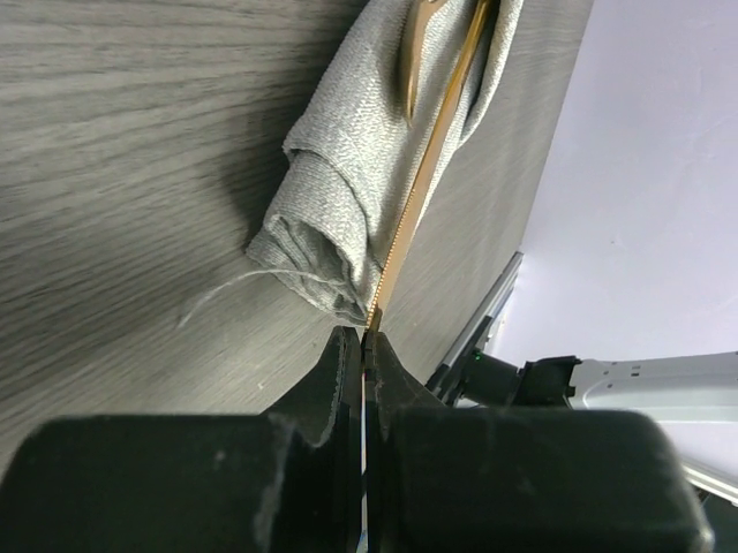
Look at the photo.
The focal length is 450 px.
Distance from camera to the case at column 412, row 216: does it exceed 82 millimetres?
=> Yes
Distance from camera to the tan utensil at column 415, row 58: does it exceed 90 millimetres?
=> Yes
Distance from camera to the orange-yellow stick-like utensil at column 421, row 184: does it exceed 95 millimetres?
=> Yes
Distance from camera to the spot at column 125, row 52: does it exceed 40 millimetres?
=> Yes
Distance from camera to the spot at column 647, row 80: does it exceed 1000 millimetres?
=> No
Distance from camera to the spot at column 308, row 225: does it exceed 60 millimetres?
=> Yes
Which is closer: the spot at column 507, row 199, the spot at column 374, row 272?
=> The spot at column 374, row 272
Give me the range from the camera to the spot at column 453, row 112.
=> 173 millimetres
